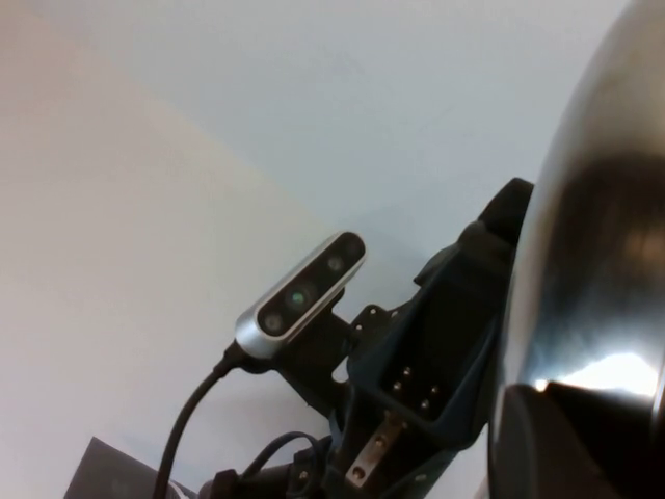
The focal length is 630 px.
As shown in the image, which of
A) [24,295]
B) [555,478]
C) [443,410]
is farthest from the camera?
[24,295]

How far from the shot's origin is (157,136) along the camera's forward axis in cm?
102.9

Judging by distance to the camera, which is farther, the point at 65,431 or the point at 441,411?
the point at 65,431

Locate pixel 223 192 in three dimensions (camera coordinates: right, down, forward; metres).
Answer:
(-0.177, -0.117, 1.045)

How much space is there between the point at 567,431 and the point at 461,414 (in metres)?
0.14

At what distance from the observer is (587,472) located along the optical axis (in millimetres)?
85

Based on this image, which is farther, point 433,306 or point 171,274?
point 171,274

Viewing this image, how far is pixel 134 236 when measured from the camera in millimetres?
1001

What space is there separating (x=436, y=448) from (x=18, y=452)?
0.88 m

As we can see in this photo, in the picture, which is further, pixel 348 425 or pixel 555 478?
pixel 348 425

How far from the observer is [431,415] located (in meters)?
0.24

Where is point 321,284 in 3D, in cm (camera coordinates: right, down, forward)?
(-0.4, 1.0, 30.9)

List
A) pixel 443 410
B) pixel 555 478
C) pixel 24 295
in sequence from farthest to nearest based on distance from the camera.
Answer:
pixel 24 295, pixel 443 410, pixel 555 478

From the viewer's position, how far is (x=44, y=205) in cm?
96.4

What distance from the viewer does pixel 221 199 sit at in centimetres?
104.2

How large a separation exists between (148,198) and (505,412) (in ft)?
3.16

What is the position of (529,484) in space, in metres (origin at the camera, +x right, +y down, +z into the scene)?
(0.026, 0.029, 0.084)

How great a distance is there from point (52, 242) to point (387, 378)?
85.5 centimetres

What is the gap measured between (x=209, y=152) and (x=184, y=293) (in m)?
0.24

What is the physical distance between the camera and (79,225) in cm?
98.0

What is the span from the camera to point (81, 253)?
97.8 cm

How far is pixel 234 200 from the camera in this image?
1049 mm
